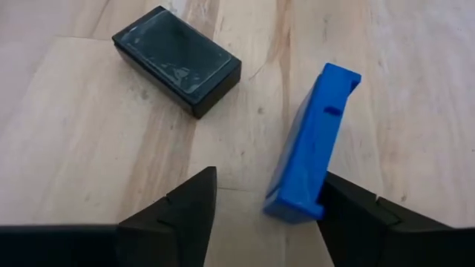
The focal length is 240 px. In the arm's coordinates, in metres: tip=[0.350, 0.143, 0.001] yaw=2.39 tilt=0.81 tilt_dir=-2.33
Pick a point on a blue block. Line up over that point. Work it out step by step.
Blue block: at (312, 144)
Where the gripper would land: (261, 176)
Offset right in the image: about 0.013 m
Offset up in the image: about 0.000 m
Image right, in the arm's axes = (cos(yaw), sin(yaw)) = (cos(2.39), sin(2.39)) = (-0.731, 0.683)
Image up, in the arm's axes = (-sin(yaw), cos(yaw)) = (-0.683, -0.731)
Move = offset right * image right + offset up * image up = 0.013 * (-0.731, 0.683) + 0.000 * (-0.683, -0.731) = (-0.010, 0.009) m
Goal = tip + move = (0.350, 0.143) + (-0.010, 0.009) = (0.340, 0.152) m
Length of the move = sqrt((-0.010)^2 + 0.009^2) = 0.013 m
Lined up to begin with (within 0.02 m)? 0.013 < 0.02, so yes
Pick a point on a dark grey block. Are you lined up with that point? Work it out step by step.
Dark grey block: at (178, 60)
Where the gripper would land: (261, 176)
Offset right in the image: about -0.039 m
Offset up in the image: about 0.051 m
Image right, in the arm's axes = (cos(yaw), sin(yaw)) = (cos(2.39), sin(2.39)) = (-0.731, 0.683)
Image up, in the arm's axes = (-sin(yaw), cos(yaw)) = (-0.683, -0.731)
Move = offset right * image right + offset up * image up = -0.039 * (-0.731, 0.683) + 0.051 * (-0.683, -0.731) = (-0.006, -0.064) m
Goal = tip + move = (0.350, 0.143) + (-0.006, -0.064) = (0.344, 0.079) m
Length of the move = sqrt((-0.006)^2 + (-0.064)^2) = 0.064 m
Lined up (within 0.02 m)? 0.064 >= 0.02, so no
